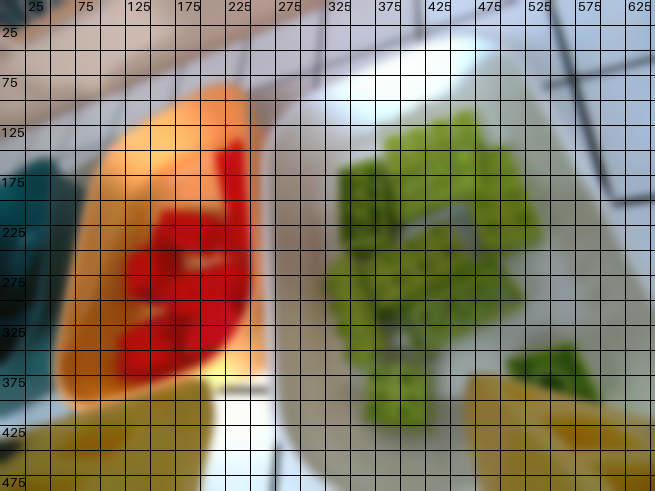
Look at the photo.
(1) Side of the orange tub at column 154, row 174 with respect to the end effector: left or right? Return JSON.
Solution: {"result": "left"}
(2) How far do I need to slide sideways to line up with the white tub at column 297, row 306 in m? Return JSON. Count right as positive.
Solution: {"right_m": -0.020}
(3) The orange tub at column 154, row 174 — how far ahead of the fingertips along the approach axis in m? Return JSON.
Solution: {"result_m": 0.309}
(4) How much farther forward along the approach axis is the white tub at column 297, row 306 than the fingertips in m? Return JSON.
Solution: {"result_m": 0.127}
